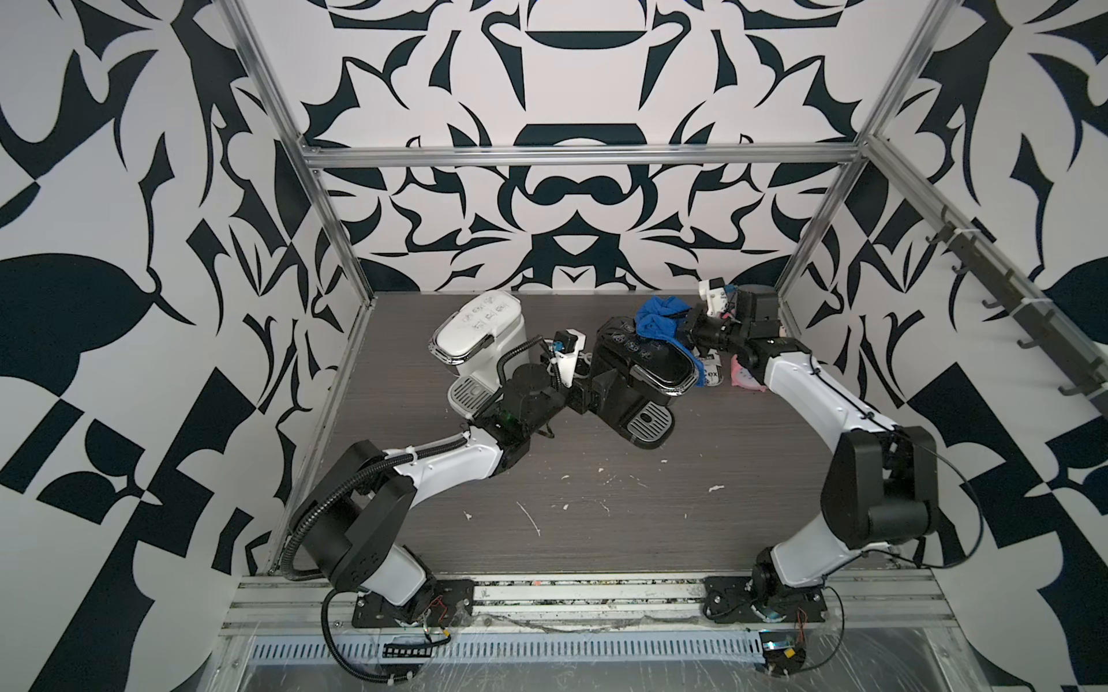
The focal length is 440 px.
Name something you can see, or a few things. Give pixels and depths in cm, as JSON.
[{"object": "aluminium cage frame", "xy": [860, 153], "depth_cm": 92.0}]
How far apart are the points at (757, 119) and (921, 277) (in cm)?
43.5
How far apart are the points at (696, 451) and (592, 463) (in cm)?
22.6
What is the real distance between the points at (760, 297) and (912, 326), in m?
0.382
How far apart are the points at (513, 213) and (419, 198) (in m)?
0.223
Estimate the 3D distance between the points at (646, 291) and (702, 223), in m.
0.248
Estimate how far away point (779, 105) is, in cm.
87.8
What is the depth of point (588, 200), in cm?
104.7
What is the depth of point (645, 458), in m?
0.926
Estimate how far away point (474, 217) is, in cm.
108.0
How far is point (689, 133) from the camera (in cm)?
92.2
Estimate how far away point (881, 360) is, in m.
0.895
